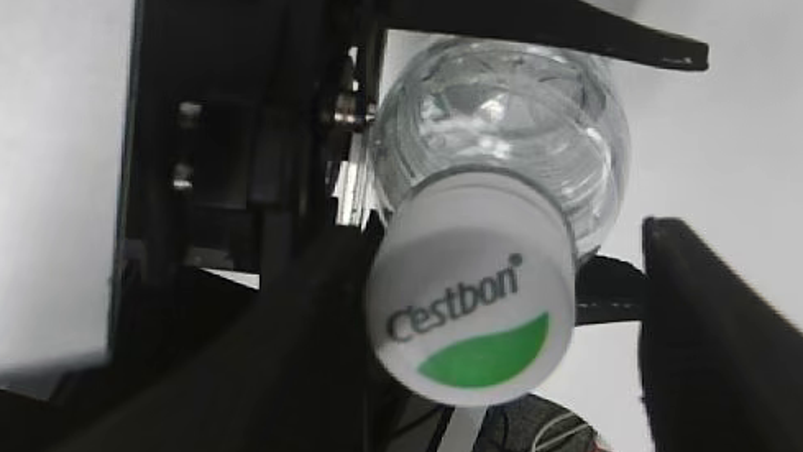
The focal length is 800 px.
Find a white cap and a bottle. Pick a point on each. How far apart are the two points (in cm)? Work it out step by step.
White cap: pixel (470, 286), depth ≈ 11.5 cm
Bottle: pixel (500, 138), depth ≈ 16.1 cm
Gap across the image ≈ 2.0 cm
Depth gap = 16.1 - 11.5 = 4.6 cm
Straight-line distance = √(gap across the image² + depth gap²) = √(2.0² + 4.6²) = 5.0 cm
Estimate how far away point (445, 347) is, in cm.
11.6
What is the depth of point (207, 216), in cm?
15.7
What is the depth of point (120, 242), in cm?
10.4
